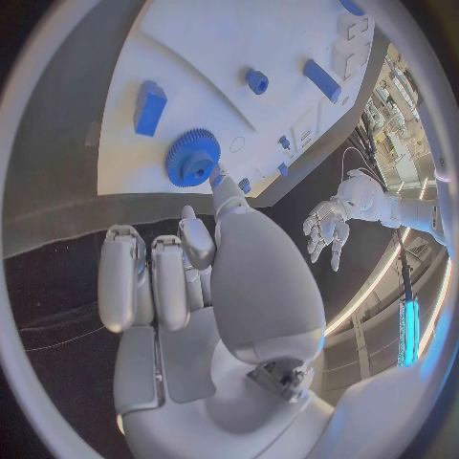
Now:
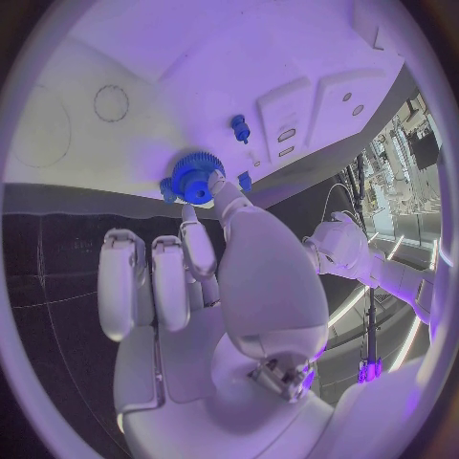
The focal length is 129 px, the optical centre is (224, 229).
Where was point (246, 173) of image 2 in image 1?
[283, 163]
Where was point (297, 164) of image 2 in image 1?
[314, 145]
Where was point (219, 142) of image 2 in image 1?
[273, 150]
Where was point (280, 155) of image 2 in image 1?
[303, 146]
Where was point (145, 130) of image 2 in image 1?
[245, 154]
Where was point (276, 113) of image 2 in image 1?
[300, 127]
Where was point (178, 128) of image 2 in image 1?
[258, 150]
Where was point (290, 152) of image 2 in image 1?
[308, 142]
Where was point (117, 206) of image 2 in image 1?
[208, 205]
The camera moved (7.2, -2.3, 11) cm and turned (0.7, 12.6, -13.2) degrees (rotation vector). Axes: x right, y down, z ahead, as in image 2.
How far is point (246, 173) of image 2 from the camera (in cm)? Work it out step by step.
Same point in image 1: (283, 163)
Lens distortion: too large to triangulate
Estimated depth ≈ 20.5 cm
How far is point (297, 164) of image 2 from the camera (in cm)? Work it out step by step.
Same point in image 1: (314, 145)
Lens distortion: too large to triangulate
Estimated depth ≈ 23.9 cm
